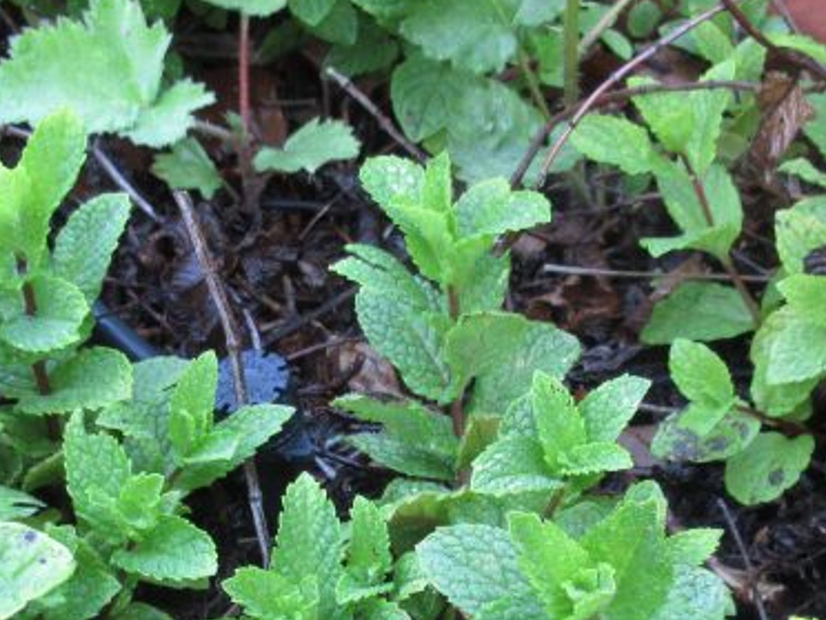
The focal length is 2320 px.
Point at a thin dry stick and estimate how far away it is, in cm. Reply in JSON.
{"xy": [229, 341], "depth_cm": 46.2}
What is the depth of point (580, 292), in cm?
50.8
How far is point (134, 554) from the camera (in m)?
0.411
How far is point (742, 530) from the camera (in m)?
0.470
